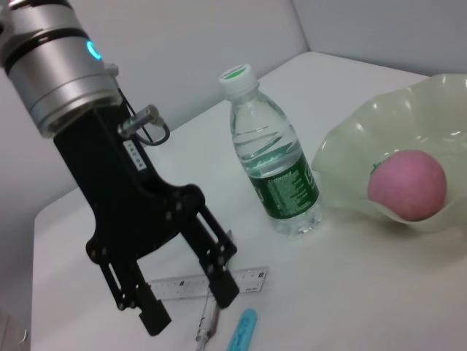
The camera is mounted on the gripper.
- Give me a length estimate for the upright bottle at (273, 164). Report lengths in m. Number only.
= 0.179
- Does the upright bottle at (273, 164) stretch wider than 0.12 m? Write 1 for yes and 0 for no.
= 0
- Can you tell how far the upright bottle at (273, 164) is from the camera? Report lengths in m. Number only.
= 0.407
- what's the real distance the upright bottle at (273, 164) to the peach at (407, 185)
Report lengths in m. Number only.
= 0.116
